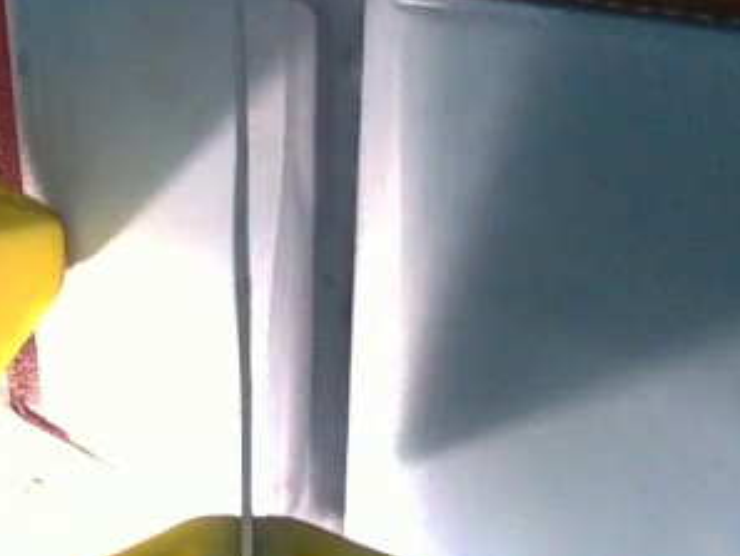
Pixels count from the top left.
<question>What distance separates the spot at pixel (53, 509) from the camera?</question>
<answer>21.6 cm.</answer>
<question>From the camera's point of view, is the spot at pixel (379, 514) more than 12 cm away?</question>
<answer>Yes.</answer>
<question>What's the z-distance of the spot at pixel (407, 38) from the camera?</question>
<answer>12.4 cm.</answer>
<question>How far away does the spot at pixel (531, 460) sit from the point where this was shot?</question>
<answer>13.8 cm.</answer>
